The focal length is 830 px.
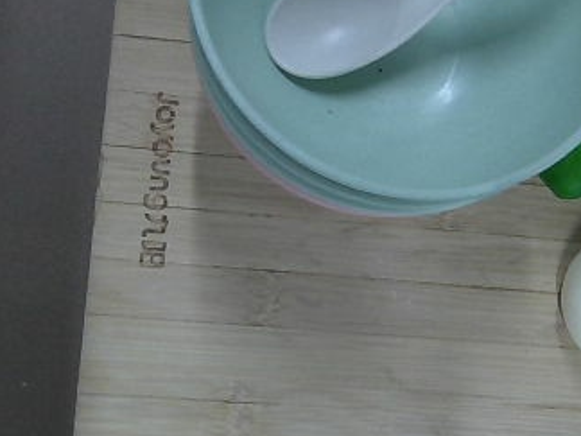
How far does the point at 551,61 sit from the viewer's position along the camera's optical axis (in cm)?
27.4

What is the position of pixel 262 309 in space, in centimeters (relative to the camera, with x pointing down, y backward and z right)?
(3.7, -34.2, -1.1)

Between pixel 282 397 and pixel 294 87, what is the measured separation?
0.433 ft

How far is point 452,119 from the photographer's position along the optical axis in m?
0.286

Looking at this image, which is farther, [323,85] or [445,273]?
[445,273]

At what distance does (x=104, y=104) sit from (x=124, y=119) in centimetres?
1.2

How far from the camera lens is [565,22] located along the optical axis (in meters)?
0.273

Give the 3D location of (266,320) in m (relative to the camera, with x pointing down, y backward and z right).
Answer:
(0.042, -0.342, -0.010)

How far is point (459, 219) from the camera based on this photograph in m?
0.351

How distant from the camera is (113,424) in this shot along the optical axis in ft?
1.105

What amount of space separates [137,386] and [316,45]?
15.5 cm

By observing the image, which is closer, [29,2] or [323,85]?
[323,85]

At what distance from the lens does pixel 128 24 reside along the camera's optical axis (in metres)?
0.338

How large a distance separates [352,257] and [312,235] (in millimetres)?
19

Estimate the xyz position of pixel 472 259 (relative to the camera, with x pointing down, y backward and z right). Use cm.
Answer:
(1.7, -35.1, 7.7)

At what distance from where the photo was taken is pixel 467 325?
13.77 inches

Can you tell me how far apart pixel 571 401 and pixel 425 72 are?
0.522 feet

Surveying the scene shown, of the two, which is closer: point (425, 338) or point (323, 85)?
point (323, 85)

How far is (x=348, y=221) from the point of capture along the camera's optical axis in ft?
1.134

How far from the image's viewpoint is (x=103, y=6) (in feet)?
1.130

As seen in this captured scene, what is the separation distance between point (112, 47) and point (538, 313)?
21.1 centimetres
